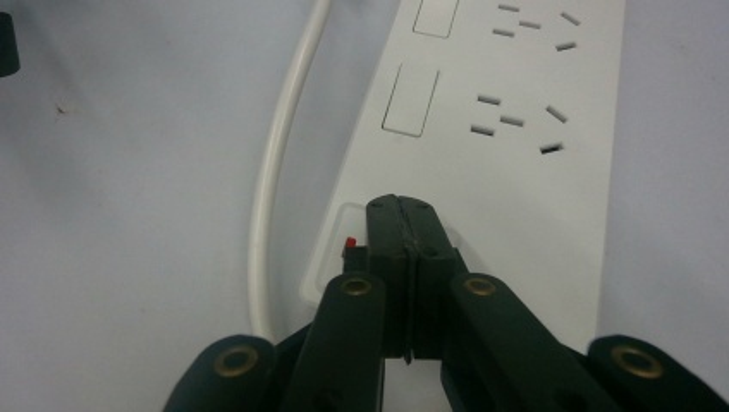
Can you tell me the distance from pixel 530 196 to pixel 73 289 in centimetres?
16.5

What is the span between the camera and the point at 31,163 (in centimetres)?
15.6

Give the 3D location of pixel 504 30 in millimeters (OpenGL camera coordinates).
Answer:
(53, 66, -140)

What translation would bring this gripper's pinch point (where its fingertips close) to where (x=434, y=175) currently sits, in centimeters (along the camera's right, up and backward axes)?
(1.4, 1.6, -0.8)

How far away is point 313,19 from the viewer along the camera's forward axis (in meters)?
0.14

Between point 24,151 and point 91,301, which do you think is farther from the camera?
point 24,151

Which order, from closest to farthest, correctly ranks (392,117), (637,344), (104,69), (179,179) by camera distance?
1. (637,344)
2. (392,117)
3. (179,179)
4. (104,69)

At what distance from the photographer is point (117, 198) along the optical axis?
14.9 centimetres

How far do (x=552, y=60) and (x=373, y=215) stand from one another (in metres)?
0.10

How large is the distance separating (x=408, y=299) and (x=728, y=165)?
15.1cm

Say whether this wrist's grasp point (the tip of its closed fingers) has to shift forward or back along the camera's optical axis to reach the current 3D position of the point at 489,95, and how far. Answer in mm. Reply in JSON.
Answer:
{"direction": "forward", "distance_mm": 18}

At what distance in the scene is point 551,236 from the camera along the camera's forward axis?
0.369 feet

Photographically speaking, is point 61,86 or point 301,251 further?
point 61,86

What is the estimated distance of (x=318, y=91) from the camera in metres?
0.16

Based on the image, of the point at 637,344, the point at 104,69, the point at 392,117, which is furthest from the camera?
the point at 104,69

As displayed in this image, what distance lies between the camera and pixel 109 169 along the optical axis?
0.506 ft

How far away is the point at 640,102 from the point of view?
6.07 inches

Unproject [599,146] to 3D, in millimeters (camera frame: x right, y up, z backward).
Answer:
(77, 19, -122)

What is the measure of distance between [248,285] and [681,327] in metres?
0.15

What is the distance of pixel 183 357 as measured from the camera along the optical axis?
12.8 cm

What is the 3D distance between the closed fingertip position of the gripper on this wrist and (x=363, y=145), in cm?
3.1

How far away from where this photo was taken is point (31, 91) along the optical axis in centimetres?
16.9

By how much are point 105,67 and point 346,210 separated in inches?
5.64

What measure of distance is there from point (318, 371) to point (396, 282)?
0.03 m

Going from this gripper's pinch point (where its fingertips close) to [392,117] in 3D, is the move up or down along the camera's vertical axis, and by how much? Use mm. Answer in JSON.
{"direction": "up", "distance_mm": 37}

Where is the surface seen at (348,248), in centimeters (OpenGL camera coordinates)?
(-0.4, -1.1, -9.9)

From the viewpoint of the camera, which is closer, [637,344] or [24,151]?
[637,344]
